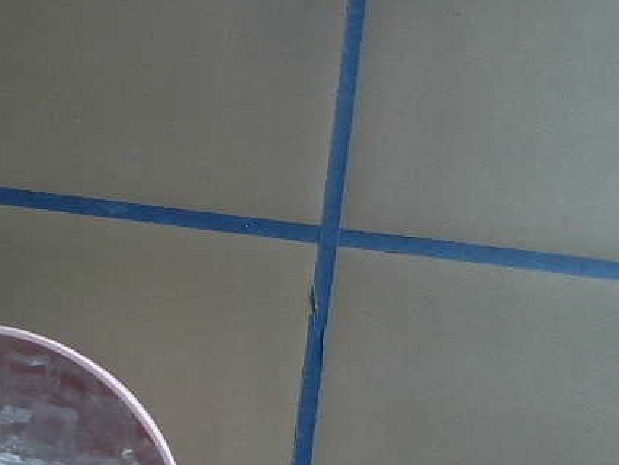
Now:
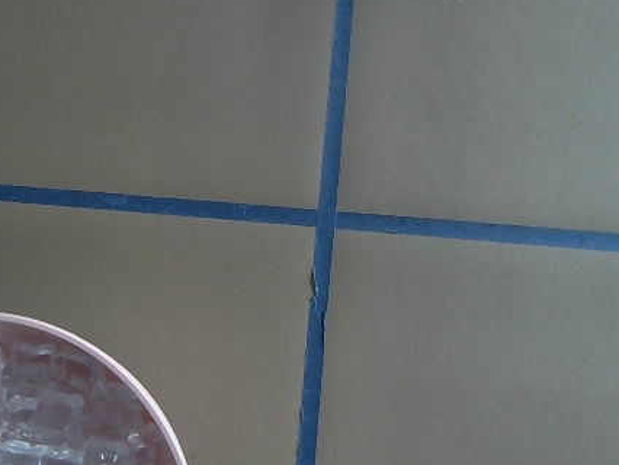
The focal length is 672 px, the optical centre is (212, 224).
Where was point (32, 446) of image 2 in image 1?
[23, 460]
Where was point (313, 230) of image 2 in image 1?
[314, 246]
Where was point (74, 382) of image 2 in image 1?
[68, 395]
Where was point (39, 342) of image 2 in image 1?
[34, 352]
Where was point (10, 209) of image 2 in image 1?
[6, 213]
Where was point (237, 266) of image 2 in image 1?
[236, 280]
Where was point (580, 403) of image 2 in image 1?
[576, 430]
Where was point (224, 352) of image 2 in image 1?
[220, 367]
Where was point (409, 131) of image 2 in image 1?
[415, 150]
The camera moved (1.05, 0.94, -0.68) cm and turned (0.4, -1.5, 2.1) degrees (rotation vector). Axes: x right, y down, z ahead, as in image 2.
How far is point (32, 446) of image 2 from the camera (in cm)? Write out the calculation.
In image 1: (23, 460)
Lens distortion: small
Corrected for the turn = (23, 460) rotated by (-0.4, 1.5, -2.1) degrees = (50, 470)
Disparity in y = 470 - 446 = 24 px
Pixels from centre = 470 - 224 = 246 px
Depth = (focal length · move down - pixels from centre · move ahead) / disparity = (672 · 0.94 - 246 · (-0.68)) / 24 = (631.68 - (-167.28)) / 24 = 798.96 / 24 = 33.3 cm
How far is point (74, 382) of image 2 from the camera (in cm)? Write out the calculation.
In image 1: (68, 395)
Lens distortion: small
Corrected for the turn = (68, 395) rotated by (-0.4, 1.5, -2.1) degrees = (92, 404)
Disparity in y = 404 - 382 = 22 px
Pixels from centre = 404 - 224 = 180 px
Depth = (focal length · move down - pixels from centre · move ahead) / disparity = (672 · 0.94 - 180 · (-0.68)) / 22 = (631.68 - (-122.4)) / 22 = 754.08 / 22 = 34.3 cm
